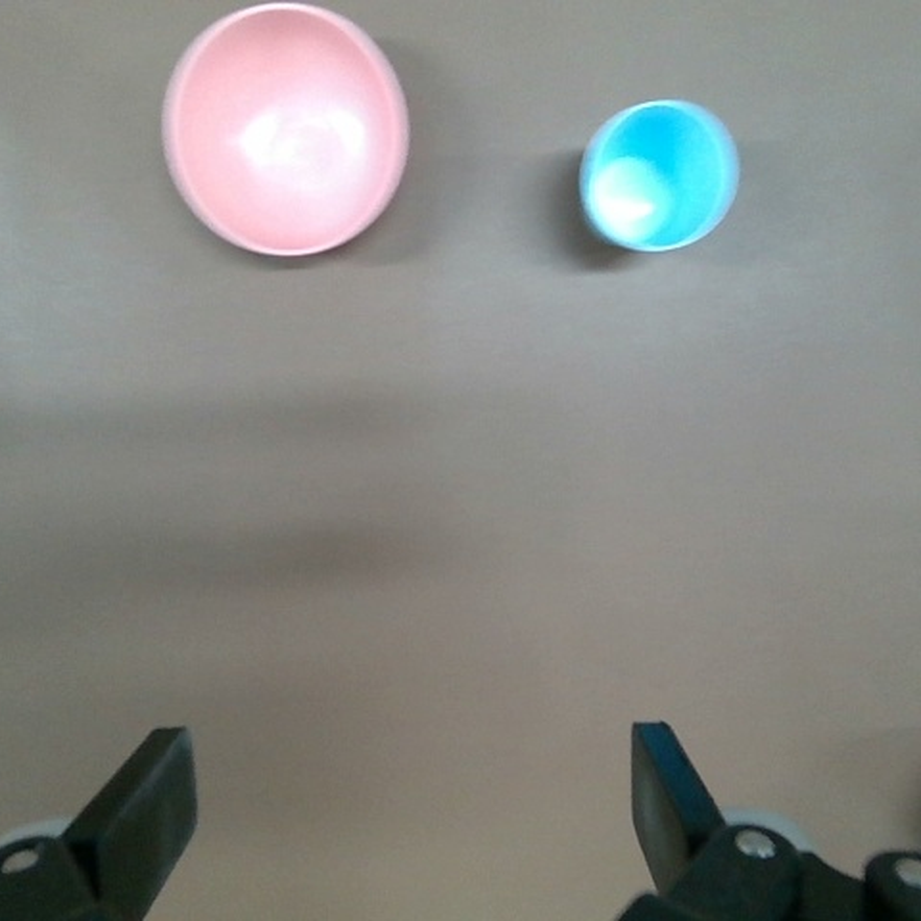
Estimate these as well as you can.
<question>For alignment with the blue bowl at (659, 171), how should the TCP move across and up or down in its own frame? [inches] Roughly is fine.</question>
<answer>Right by 5 in, up by 8 in</answer>
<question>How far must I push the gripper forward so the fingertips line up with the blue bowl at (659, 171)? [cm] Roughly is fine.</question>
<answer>Approx. 32 cm</answer>
